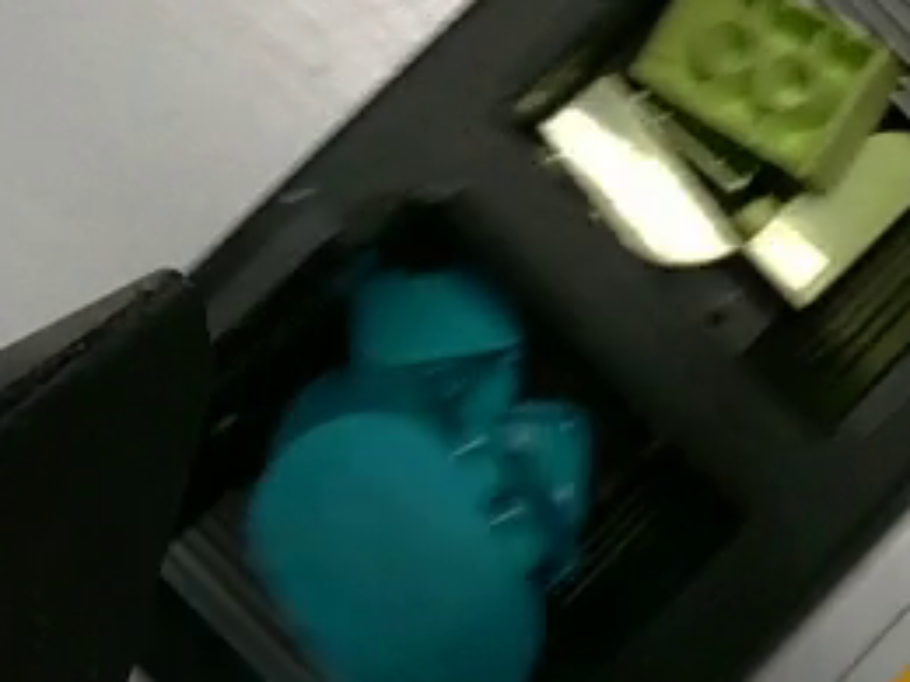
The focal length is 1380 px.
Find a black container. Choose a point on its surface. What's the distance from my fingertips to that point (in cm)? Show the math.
Where the fingertips would meet: pixel (572, 306), depth: about 14.9 cm
Black container: pixel (764, 431), depth: about 22.3 cm
Forward = object depth - fingertip depth = 22.3 - 14.9 = 7.4 cm
Right of the fingertips: about 2.8 cm
Down from the fingertips: about 2.9 cm
Straight-line distance = sqrt(forward^2 + right^2 + down^2) = sqrt(7.4^2 + 2.8^2 + 2.9^2) = 8.4 cm
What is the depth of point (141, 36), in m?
0.343
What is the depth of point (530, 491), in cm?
25.5
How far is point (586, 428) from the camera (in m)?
0.269
